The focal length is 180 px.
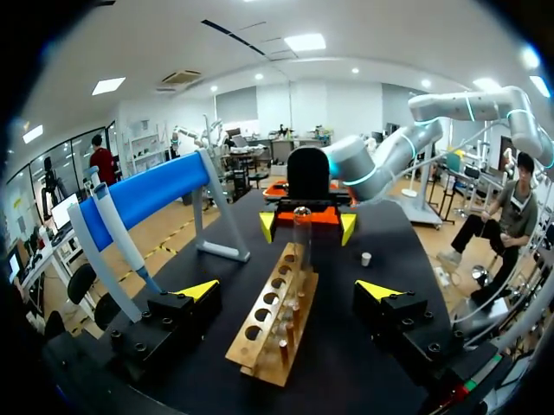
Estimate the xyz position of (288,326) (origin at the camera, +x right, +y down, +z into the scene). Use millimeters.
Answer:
(3, 144, 211)

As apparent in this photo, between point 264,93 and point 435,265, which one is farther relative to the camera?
point 264,93

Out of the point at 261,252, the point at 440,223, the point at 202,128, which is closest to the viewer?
the point at 261,252

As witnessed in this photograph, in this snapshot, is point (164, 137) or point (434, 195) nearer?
point (434, 195)

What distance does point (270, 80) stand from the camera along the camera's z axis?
4.145 metres

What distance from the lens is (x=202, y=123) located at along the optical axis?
16.384ft

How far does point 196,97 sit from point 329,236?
247.92 inches

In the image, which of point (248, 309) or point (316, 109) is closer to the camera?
point (248, 309)

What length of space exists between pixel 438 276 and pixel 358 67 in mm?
4174

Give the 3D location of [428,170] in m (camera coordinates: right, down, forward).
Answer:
(1.873, -0.602, 1.827)

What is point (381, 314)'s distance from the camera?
0.228 ft

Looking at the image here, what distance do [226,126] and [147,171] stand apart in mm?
6309

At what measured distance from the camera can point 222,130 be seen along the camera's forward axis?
301.2cm

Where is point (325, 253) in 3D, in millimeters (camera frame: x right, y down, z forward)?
(97, 94, 448)

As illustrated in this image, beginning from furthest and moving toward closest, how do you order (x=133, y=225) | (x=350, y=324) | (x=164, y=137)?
(x=164, y=137) → (x=350, y=324) → (x=133, y=225)

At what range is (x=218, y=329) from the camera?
0.267 meters

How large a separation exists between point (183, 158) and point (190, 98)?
5.964m

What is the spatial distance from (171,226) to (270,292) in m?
2.449

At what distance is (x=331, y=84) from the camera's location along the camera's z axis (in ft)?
13.113

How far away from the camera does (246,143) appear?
2.676 metres

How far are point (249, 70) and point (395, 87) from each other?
3.901 metres

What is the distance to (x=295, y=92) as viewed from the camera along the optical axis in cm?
441.6

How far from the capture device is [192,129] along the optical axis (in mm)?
4682
